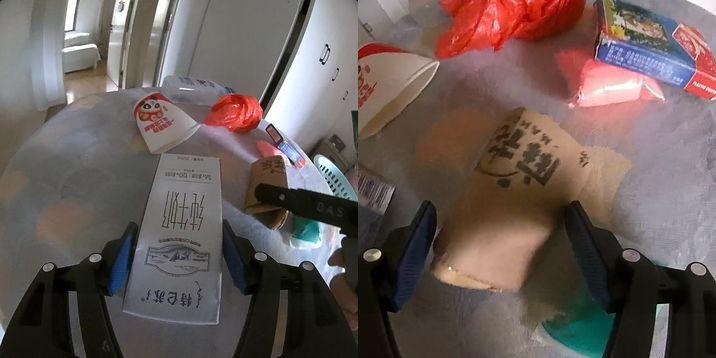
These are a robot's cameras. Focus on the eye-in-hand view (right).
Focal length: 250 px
Question: What's the depth of the pink packet near (x=612, y=86) in this frame? No need to be exact.
Answer: 13cm

Question: The brown paper bag near (x=516, y=199) less wide than 2.6cm?
Answer: No

Question: How far does the brown paper bag near (x=516, y=199) lie from the point of view of this shot? No need to be exact.
Answer: 10cm

Question: What distance is the blue card box near (x=653, y=52) from the camera at? No need to be exact.
Answer: 11cm

